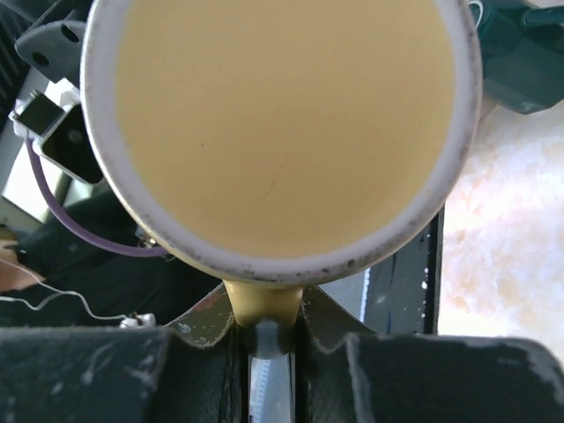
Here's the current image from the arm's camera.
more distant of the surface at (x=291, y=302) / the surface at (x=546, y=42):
surface at (x=546, y=42)
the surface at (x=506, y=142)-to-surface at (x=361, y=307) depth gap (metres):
0.156
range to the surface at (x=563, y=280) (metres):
0.283
